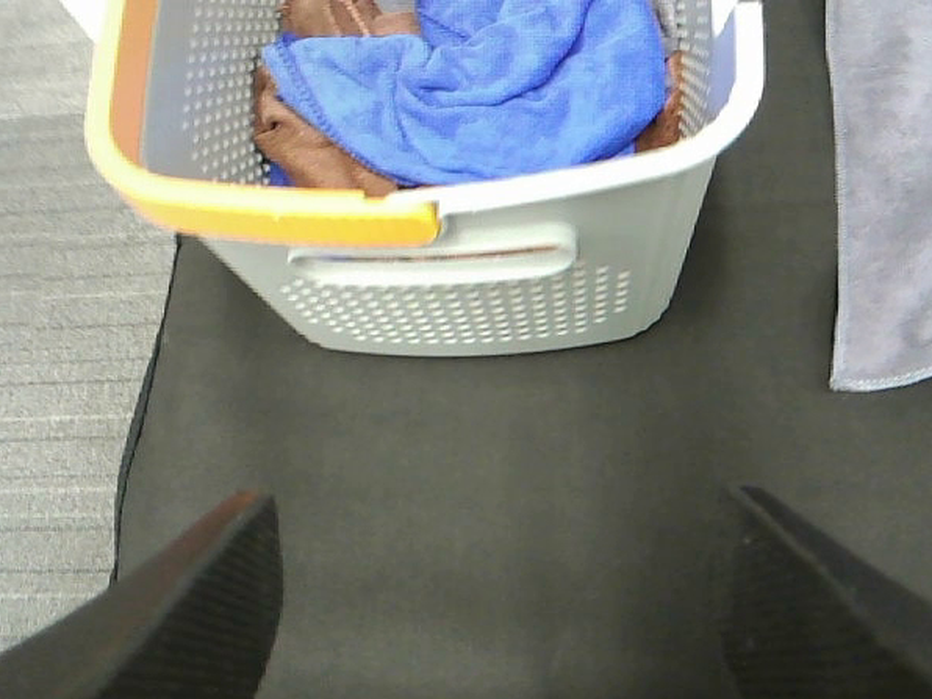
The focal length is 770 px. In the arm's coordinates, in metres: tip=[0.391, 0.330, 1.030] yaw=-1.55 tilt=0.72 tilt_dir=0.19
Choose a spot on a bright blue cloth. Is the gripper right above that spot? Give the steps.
Bright blue cloth: pixel (482, 80)
Where the gripper would land: (561, 597)
Offset right in the image ≈ -0.037 m
Offset up in the image ≈ 0.276 m
Image right, in the arm's axes = (cos(yaw), sin(yaw)) = (cos(-1.55), sin(-1.55)) = (0.021, -1.000)
Image up, in the arm's axes = (-sin(yaw), cos(yaw)) = (1.000, 0.021)
Move = offset right × image right + offset up × image up = -0.037 × (0.021, -1.000) + 0.276 × (1.000, 0.021) = (0.275, 0.043) m
Target = tip + move = (0.391, 0.330) + (0.275, 0.043) = (0.666, 0.373) m
Length of the move = √(0.275² + 0.043²) = 0.278 m
Lined up (within 0.02 m)? 0.278 ≥ 0.02, so no
